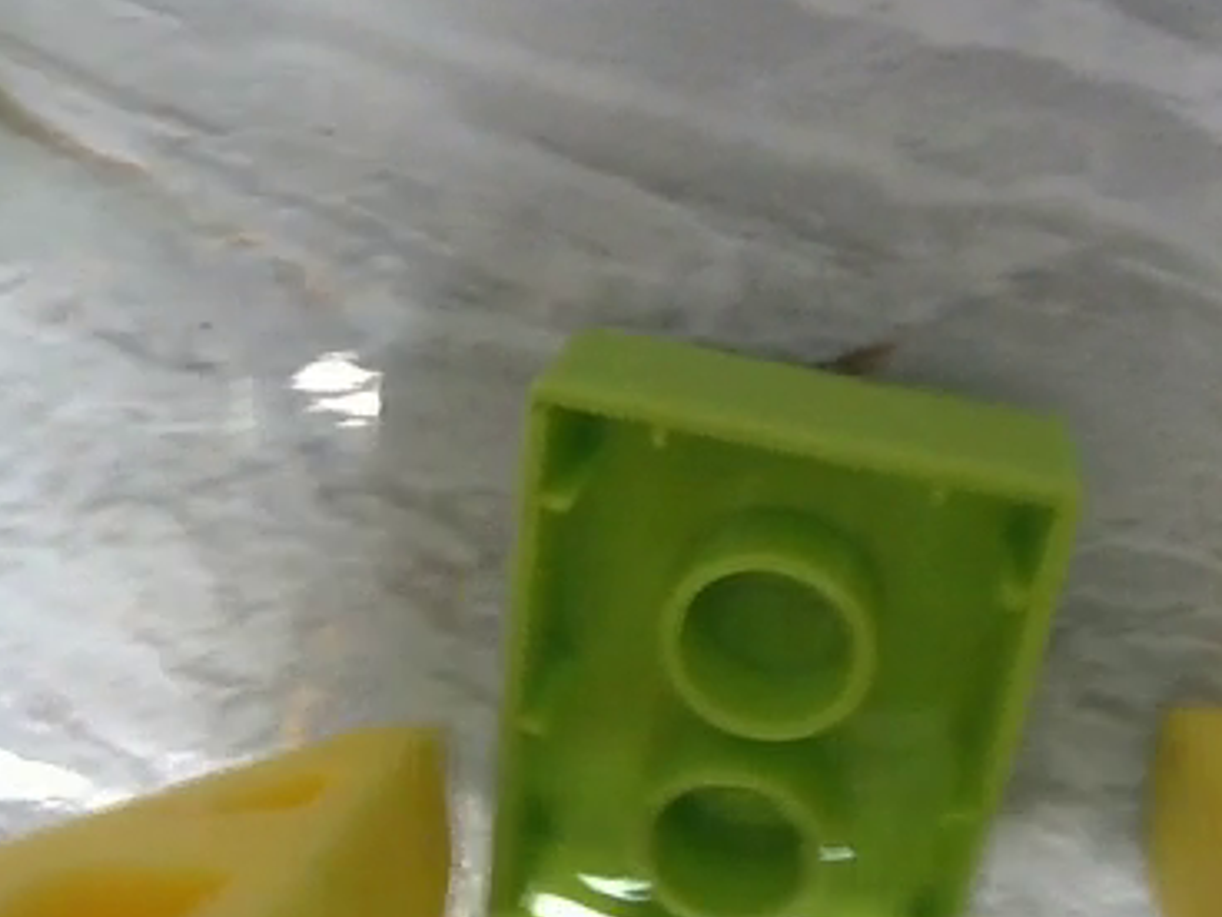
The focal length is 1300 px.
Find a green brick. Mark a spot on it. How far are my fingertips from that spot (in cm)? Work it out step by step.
Where the fingertips would meet: pixel (803, 775), depth ≈ 9.3 cm
Green brick: pixel (788, 579), depth ≈ 8.1 cm
Forward = object depth − fingertip depth = 8.1 − 9.3 = -1.2 cm
Right of the fingertips ≈ -0.1 cm
Down from the fingertips ≈ -1.7 cm
Distance = √(forward² + right² + down²) = √((-1.2)² + (-0.1)² + (-1.7)²) = 2.1 cm
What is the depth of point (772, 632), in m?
0.082
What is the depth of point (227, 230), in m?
0.089
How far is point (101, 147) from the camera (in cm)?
8.8
